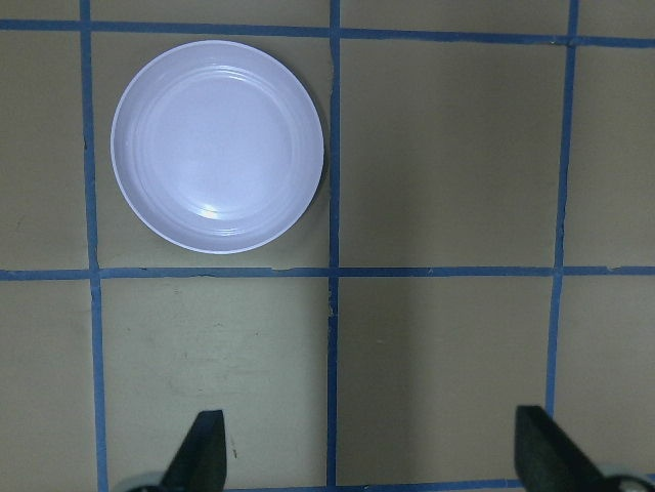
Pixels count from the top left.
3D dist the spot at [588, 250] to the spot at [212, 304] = 41 cm
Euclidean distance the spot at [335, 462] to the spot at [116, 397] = 24 cm
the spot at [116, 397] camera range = 50 cm
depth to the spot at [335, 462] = 52 cm
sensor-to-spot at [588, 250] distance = 51 cm
